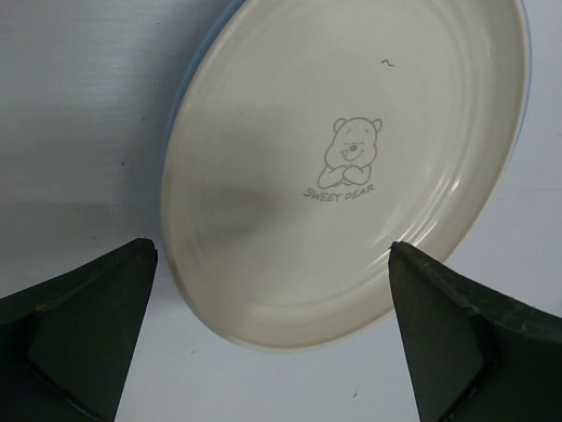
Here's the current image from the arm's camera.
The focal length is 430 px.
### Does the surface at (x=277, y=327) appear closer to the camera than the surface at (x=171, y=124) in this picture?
No

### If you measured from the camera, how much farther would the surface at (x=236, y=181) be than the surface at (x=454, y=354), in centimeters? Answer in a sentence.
With the surface at (x=454, y=354) set to zero depth, the surface at (x=236, y=181) sits at 9 cm.

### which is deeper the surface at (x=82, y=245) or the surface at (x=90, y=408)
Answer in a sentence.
Given the surface at (x=82, y=245) and the surface at (x=90, y=408), the farther one from the lens is the surface at (x=82, y=245).

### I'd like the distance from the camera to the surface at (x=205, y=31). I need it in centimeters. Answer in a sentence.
The surface at (x=205, y=31) sits 16 cm from the camera.

